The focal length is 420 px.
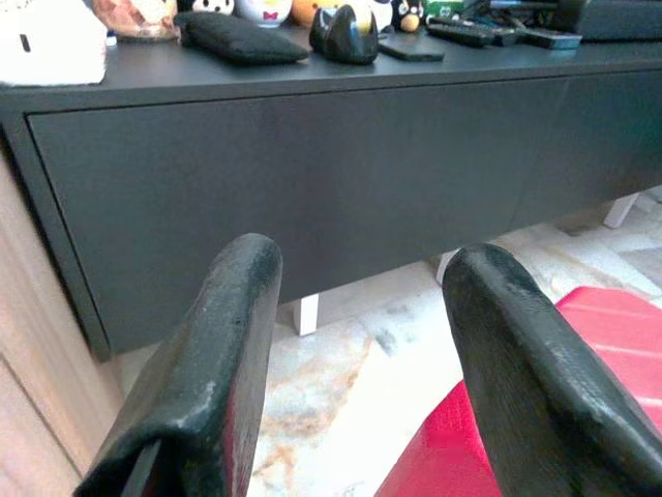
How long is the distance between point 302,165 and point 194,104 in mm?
156

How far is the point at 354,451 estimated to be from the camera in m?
0.73

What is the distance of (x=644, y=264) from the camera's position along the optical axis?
1273 mm

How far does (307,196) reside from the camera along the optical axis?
1.888 feet

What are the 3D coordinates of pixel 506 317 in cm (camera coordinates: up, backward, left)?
(-1.2, -7.2, -3.0)

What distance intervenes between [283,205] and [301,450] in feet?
1.44

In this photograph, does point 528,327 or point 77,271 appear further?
point 77,271

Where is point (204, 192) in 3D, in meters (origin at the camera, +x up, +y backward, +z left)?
(0.066, -0.497, 0.153)

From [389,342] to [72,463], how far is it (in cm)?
66.1

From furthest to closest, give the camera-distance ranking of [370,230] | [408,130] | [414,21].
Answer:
[414,21] > [370,230] > [408,130]

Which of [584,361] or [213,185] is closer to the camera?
[584,361]

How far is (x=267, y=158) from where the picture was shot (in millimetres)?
513

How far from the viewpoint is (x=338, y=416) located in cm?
78.3

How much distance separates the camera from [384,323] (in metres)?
0.98

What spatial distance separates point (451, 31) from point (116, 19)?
571 millimetres

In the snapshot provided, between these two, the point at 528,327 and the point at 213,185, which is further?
the point at 213,185

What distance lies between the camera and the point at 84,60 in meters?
0.37

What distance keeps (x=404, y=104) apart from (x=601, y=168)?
625mm

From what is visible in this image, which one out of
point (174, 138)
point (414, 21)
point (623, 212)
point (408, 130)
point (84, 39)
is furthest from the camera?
point (623, 212)

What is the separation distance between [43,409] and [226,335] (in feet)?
1.22

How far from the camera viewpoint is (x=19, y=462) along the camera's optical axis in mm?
354

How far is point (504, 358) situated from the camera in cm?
7.2

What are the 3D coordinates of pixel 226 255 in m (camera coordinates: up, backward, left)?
(-0.002, -0.091, 0.023)
